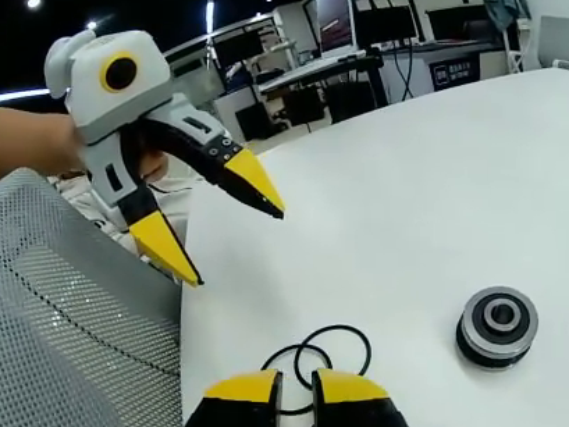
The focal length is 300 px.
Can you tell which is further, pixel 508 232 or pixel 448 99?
pixel 448 99

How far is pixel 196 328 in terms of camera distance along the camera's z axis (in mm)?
201

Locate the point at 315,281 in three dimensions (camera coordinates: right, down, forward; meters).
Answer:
(0.022, 0.048, 0.204)

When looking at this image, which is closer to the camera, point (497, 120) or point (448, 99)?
point (497, 120)

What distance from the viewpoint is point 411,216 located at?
0.228 metres

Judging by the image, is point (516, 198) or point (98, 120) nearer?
point (98, 120)

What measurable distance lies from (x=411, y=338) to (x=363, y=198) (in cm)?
16.3

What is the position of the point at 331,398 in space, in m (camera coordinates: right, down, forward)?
(0.015, 0.058, 0.078)

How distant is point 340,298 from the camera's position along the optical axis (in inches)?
7.19

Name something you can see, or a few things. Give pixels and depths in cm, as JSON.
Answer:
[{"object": "small dark metal wheel", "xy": [497, 326], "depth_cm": 10.2}]

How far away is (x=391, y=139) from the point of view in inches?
15.22

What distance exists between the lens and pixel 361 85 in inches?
86.46

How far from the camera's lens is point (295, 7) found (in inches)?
163.92

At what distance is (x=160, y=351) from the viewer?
0.642 ft

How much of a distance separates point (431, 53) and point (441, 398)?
2.126 m

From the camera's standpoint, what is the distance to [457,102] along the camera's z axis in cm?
45.3

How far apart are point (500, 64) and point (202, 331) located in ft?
8.300

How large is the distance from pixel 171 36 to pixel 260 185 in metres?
5.258
